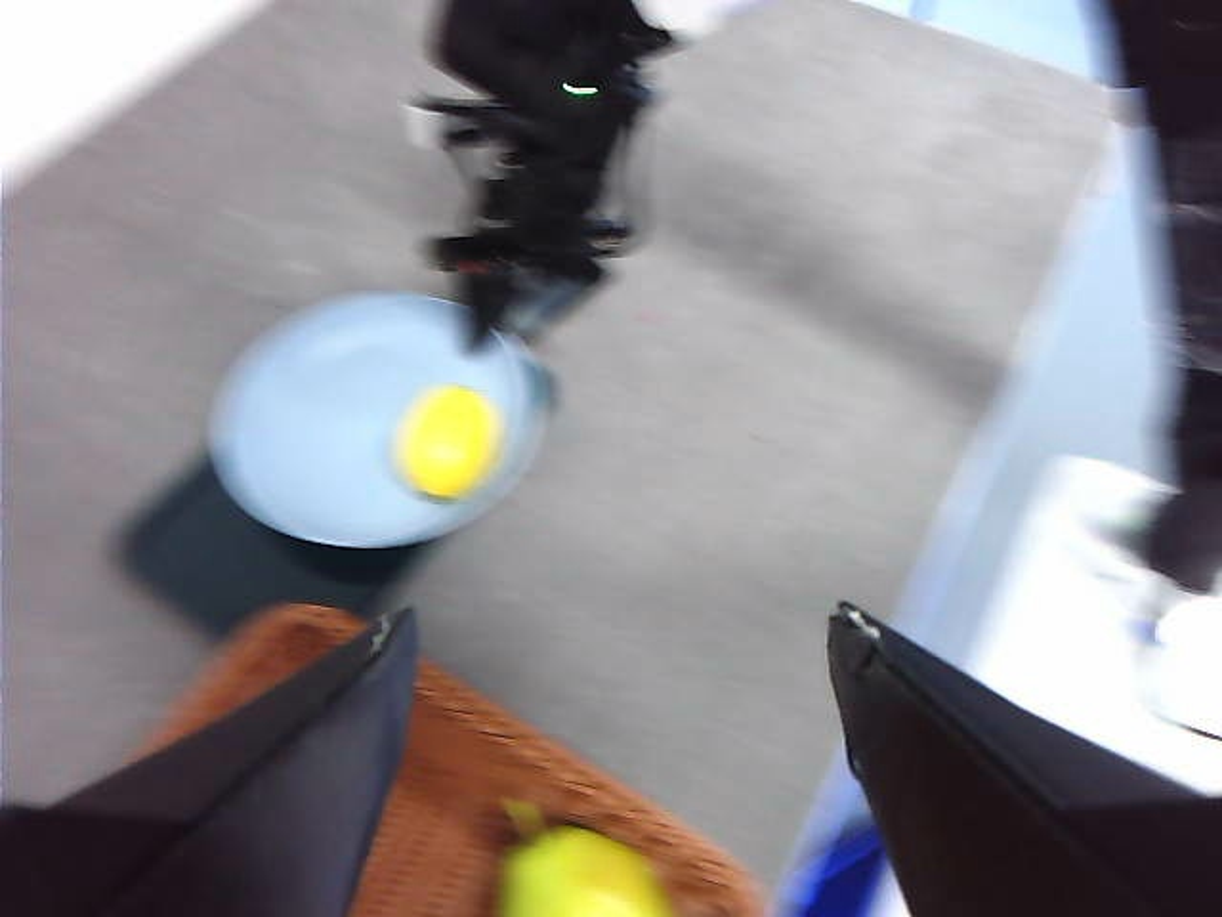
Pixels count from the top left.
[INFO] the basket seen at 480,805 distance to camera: 46 cm
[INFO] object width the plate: 24 cm
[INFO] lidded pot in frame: False
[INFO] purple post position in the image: Purple post not found
